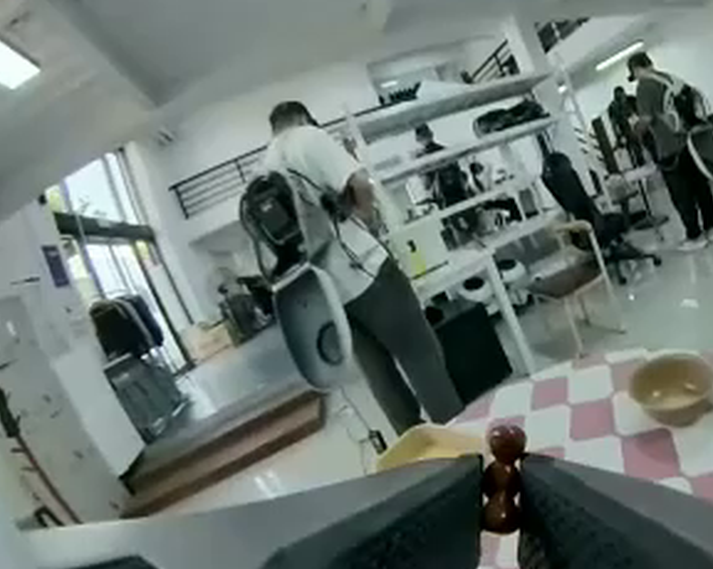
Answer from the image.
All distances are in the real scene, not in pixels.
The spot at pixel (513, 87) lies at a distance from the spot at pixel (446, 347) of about 240 cm.
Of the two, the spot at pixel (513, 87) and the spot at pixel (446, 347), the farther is the spot at pixel (513, 87).
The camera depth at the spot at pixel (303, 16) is 267 cm.
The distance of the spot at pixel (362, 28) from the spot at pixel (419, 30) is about 52 cm.
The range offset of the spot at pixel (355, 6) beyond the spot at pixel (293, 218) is 128 cm.
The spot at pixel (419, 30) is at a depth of 302 cm.
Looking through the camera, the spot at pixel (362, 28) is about 300 cm away.
